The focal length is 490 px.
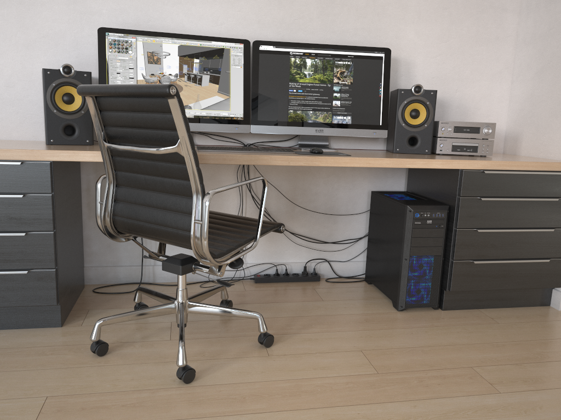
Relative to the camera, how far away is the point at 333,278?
2.83m

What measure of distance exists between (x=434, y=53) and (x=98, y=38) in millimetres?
1766

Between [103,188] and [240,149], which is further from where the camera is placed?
[103,188]

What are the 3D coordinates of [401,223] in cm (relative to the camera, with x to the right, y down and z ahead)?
(58, 7, 233)

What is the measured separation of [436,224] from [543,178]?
1.84ft

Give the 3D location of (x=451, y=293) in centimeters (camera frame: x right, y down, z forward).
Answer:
(84, 41, 239)

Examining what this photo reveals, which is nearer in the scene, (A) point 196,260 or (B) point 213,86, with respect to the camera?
(A) point 196,260

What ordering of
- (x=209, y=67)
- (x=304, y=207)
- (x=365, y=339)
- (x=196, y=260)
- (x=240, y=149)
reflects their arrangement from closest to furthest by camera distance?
(x=196, y=260), (x=365, y=339), (x=240, y=149), (x=209, y=67), (x=304, y=207)

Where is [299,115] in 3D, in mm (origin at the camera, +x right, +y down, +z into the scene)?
(99, -483, 2481)

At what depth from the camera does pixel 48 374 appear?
5.51 ft

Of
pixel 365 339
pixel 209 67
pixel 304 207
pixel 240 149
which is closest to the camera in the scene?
pixel 365 339

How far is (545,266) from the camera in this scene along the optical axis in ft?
7.94

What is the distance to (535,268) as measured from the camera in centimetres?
241

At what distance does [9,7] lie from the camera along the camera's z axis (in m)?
2.27

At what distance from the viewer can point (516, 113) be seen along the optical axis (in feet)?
9.17

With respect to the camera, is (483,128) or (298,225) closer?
(483,128)

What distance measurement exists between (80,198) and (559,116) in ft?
8.05

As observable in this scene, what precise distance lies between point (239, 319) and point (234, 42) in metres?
1.34

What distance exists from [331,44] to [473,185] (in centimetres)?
99

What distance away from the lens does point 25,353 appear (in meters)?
1.82

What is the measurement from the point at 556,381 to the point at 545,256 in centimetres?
82

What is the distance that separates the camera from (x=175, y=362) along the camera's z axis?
180 centimetres

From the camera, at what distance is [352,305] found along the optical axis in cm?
242
